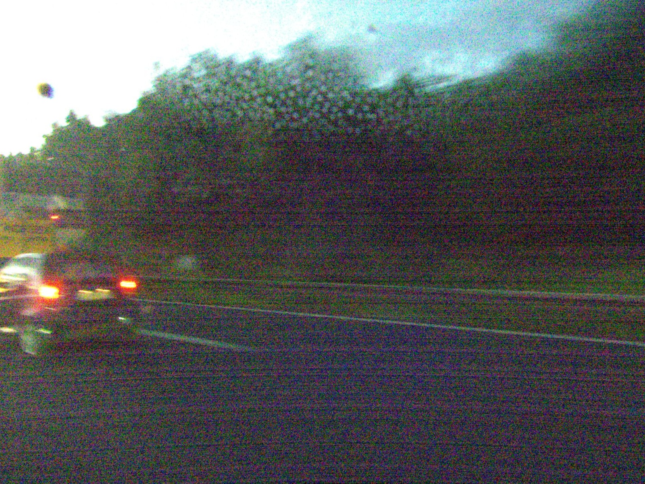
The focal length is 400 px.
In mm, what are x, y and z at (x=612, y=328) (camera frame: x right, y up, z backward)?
(5351, -1527, -6981)

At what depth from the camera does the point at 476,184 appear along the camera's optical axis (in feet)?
46.3

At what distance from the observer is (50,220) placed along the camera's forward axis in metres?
15.2

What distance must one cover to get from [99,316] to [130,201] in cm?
2232

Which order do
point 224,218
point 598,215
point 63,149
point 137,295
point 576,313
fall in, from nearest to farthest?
point 137,295 < point 576,313 < point 598,215 < point 224,218 < point 63,149

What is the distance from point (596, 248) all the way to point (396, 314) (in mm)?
7190

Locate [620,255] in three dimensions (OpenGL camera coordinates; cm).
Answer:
(851, -37, -1084)

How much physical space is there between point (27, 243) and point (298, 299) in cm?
984

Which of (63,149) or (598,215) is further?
(63,149)

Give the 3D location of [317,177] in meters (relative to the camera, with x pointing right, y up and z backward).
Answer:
(-0.23, 2.80, -18.03)

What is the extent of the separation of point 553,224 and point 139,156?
23.8 meters

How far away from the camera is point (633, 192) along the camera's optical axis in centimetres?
1167

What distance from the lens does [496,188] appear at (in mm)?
13601

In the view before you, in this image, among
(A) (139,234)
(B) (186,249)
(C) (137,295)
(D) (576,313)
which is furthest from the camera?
(A) (139,234)

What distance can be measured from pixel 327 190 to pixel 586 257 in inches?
385

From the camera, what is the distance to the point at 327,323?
8501 millimetres

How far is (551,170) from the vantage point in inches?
485

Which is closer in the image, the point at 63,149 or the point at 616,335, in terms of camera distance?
the point at 616,335

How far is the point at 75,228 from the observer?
29692mm

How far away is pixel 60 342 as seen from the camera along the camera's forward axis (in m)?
5.68

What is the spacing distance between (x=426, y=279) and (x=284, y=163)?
25.6 ft

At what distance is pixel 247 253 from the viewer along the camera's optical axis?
1979 centimetres

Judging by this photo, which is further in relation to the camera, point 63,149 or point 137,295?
point 63,149
